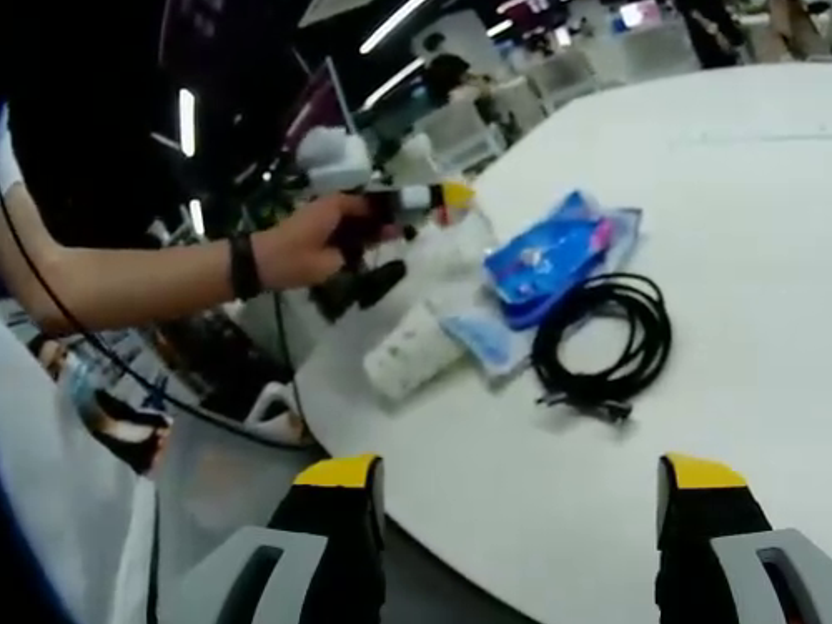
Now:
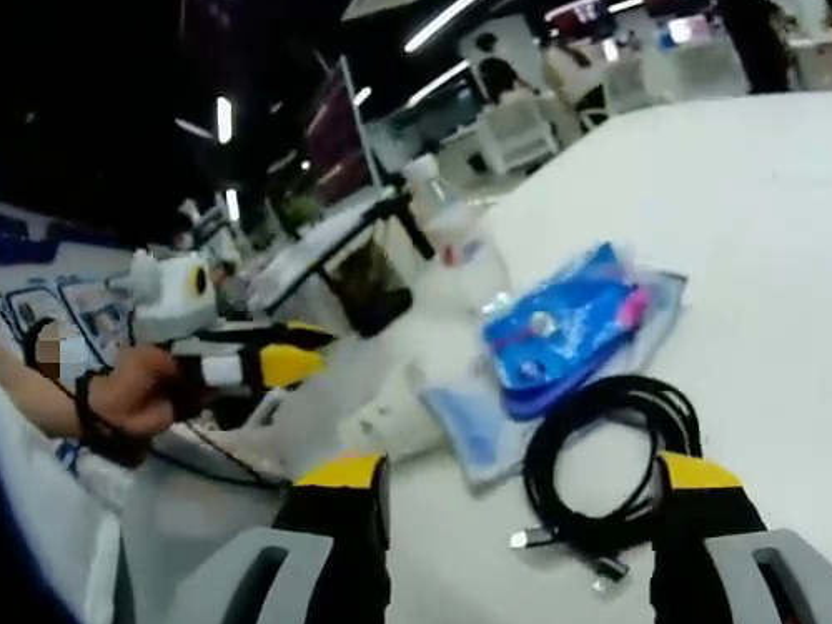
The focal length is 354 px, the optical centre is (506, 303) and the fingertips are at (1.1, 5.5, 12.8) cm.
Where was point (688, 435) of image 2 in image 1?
[658, 314]
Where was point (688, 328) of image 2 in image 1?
[647, 250]
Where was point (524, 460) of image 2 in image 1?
[531, 354]
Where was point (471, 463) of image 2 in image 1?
[489, 364]
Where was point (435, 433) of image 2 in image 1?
[454, 349]
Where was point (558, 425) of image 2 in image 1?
[554, 324]
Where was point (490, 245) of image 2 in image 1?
[476, 208]
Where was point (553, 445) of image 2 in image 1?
[552, 336]
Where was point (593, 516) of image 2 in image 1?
[593, 373]
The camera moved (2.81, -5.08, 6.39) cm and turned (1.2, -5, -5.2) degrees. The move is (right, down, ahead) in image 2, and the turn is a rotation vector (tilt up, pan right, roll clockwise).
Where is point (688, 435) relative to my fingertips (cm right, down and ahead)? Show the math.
Match in image 1: (658, 314)
Lens distortion: too large to triangulate
Depth: about 16.1 cm
Right of the camera: about 9.7 cm
Down from the camera: about 7.0 cm
Offset = (right, down, depth) - fingertips = (9.7, 7.0, 16.1) - (1.1, 5.5, 12.8) = (8.6, 1.5, 3.3) cm
Between the fingers? no
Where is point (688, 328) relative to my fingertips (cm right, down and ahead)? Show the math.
Match in image 1: (647, 250)
Lens distortion: too large to triangulate
Depth: about 23.6 cm
Right of the camera: about 13.4 cm
Down from the camera: about 1.8 cm
Offset = (right, down, depth) - fingertips = (13.4, 1.8, 23.6) - (1.1, 5.5, 12.8) = (12.3, -3.7, 10.8) cm
Between the fingers? no
